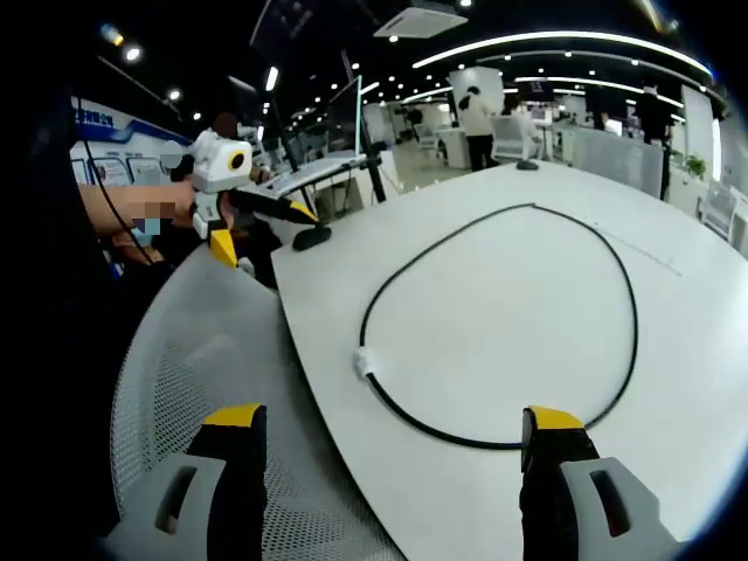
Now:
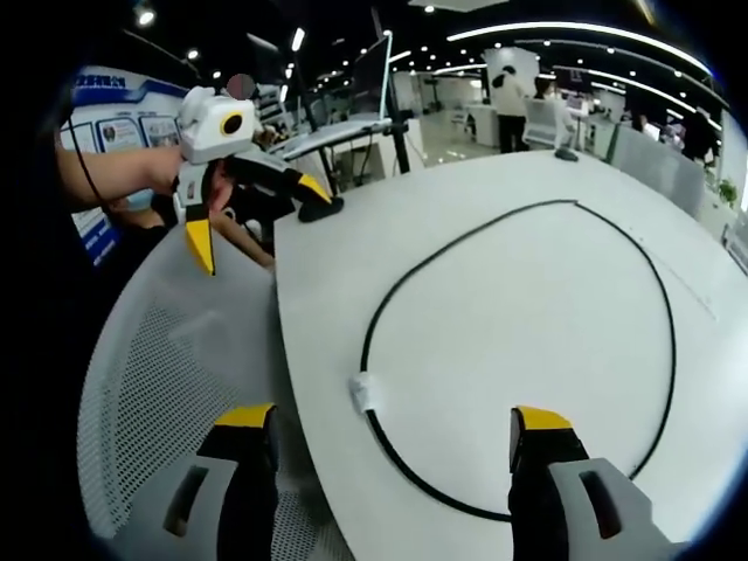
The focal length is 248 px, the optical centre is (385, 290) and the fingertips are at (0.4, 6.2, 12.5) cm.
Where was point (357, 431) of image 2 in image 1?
[360, 393]
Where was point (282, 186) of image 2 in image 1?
[277, 211]
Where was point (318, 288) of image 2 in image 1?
[318, 299]
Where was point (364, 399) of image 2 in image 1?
[364, 366]
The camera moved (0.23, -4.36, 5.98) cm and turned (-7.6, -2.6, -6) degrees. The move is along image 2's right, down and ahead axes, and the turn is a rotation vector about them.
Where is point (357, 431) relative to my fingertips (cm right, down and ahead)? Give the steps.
Same point in image 1: (360, 393)
Lens distortion: too large to triangulate
Depth: about 17.6 cm
Right of the camera: about -2.3 cm
Down from the camera: about 11.4 cm
From the fingertips = (right, down, depth) - fingertips = (-2.3, 11.4, 17.6) - (0.4, 6.2, 12.5) = (-2.7, 5.2, 5.1) cm
Would the fingertips close on that exact spot? no
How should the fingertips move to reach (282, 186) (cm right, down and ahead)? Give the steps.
Same point in image 1: (277, 211)
Lens distortion: too large to triangulate
Depth: about 24.7 cm
Right of the camera: about -11.8 cm
Down from the camera: about -11.9 cm
From the fingertips = (right, down, depth) - fingertips = (-11.8, -11.9, 24.7) - (0.4, 6.2, 12.5) = (-12.2, -18.1, 12.2) cm
Would the fingertips close on that exact spot? no
